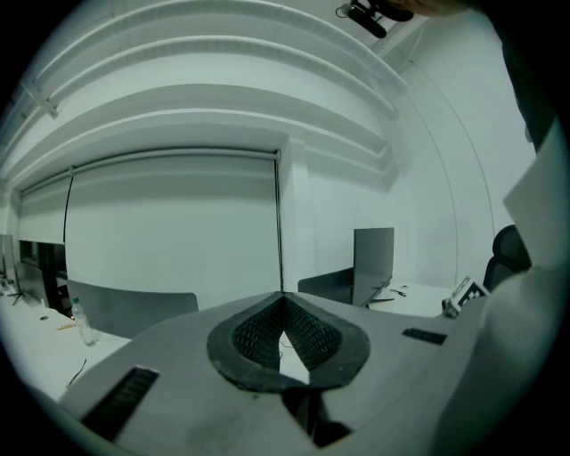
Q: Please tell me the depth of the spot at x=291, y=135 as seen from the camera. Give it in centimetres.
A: Estimated at 70.3 centimetres.
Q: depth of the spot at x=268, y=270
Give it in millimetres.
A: Around 791 millimetres.
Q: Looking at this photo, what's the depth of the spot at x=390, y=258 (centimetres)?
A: I'd say 73.5 centimetres.
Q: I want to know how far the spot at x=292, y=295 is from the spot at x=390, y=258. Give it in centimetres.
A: That's roughly 95.8 centimetres.
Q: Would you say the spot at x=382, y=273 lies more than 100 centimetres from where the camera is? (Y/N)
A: N
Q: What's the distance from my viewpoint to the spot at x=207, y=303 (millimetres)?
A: Maybe 645 millimetres.
